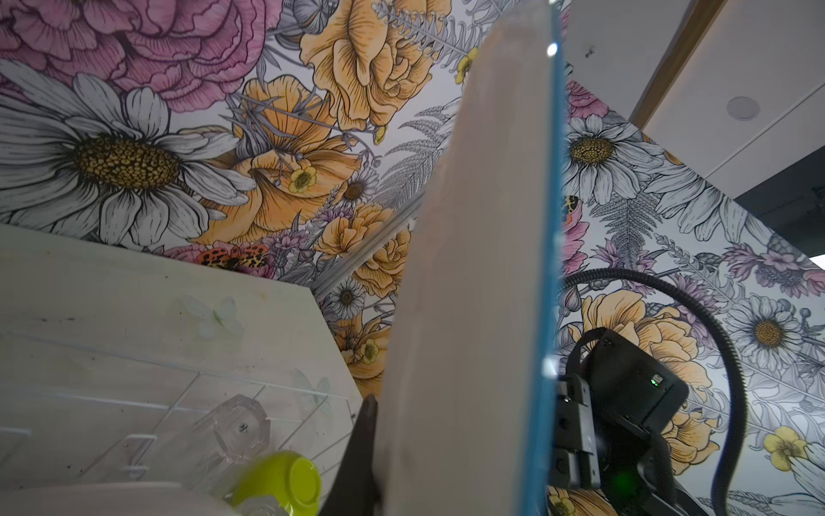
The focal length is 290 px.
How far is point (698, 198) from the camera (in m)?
0.650
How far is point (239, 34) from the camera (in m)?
0.363
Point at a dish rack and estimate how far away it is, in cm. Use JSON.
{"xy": [93, 407], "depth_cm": 30.8}
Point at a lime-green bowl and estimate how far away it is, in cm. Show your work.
Pixel: (282, 475)
Edges: (243, 475), (321, 488)
Apparent span = sqrt((321 - 243)^2 + (488 - 475)^2) = 79 px
Physical span ≈ 9.4 cm
Depth = focal length * physical span / apparent span = 290 * 9.4 / 79 = 34.5 cm
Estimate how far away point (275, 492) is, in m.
0.333
